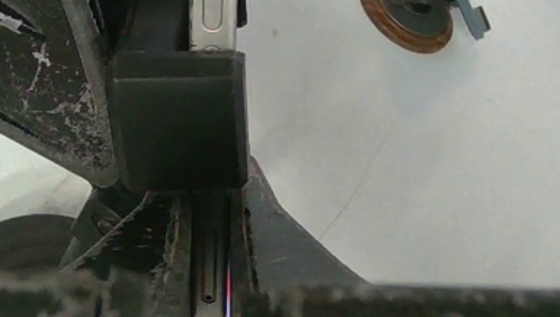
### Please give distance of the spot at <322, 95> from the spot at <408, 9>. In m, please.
0.129

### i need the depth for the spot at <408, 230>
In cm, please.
43.7

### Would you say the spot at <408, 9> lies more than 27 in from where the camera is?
No.

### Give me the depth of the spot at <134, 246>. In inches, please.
3.6

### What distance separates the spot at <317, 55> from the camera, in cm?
46.9

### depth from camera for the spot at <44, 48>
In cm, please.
11.3

